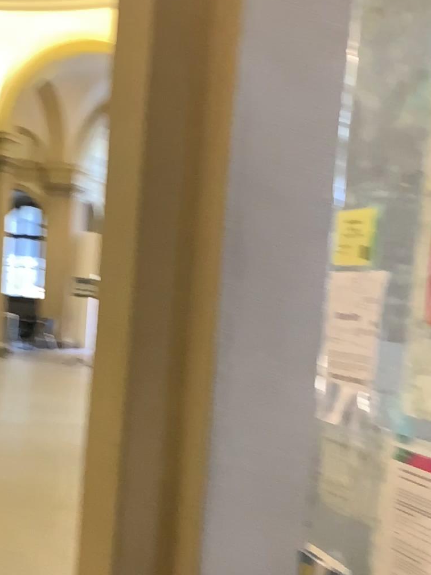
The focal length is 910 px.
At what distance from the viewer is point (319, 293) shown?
2.47 m

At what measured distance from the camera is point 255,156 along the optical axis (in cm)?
242

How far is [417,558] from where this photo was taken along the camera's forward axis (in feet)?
4.82

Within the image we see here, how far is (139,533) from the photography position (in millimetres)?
2519

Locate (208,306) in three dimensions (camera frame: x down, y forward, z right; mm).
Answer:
(51, 2440, -19)

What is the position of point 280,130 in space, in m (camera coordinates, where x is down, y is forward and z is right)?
(-0.41, 2.44, 0.17)

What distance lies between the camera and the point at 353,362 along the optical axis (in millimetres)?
1765

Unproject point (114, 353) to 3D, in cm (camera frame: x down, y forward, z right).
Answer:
(19, 260, -29)

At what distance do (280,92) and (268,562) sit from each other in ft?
4.09

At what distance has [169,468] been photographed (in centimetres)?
252

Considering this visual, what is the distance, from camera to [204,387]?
7.93ft

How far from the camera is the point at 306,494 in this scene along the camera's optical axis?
2435mm

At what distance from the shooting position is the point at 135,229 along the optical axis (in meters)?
2.55
